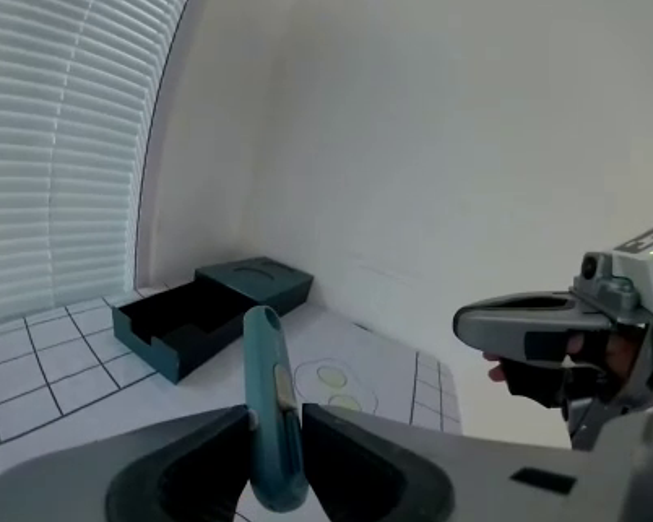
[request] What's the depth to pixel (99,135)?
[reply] ~26.3 cm
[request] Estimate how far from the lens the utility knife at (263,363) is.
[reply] ~10.7 cm
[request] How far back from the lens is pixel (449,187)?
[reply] ~49.2 cm
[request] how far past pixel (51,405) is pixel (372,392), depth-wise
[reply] ~22.5 cm
